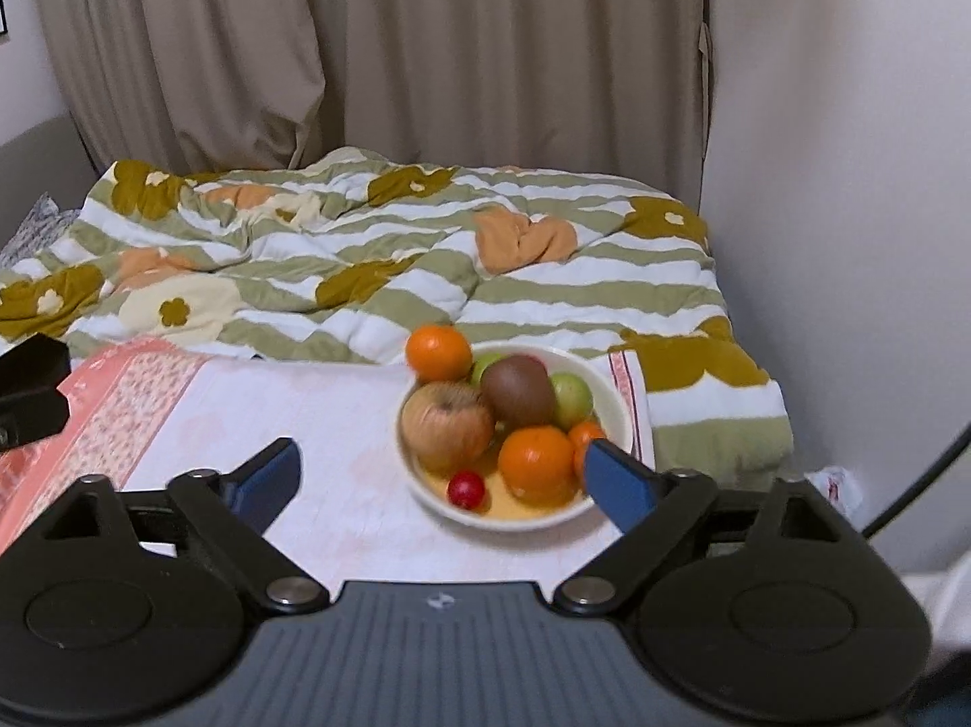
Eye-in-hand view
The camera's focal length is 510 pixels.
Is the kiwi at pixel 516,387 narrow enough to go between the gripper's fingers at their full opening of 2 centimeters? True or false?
false
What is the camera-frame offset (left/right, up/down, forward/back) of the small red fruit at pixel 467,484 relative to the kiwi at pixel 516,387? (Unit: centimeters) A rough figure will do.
4 to the left, 7 down and 1 back
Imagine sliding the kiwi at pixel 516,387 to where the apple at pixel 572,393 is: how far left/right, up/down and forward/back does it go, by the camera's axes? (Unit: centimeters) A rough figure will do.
5 to the right, 1 down and 2 forward
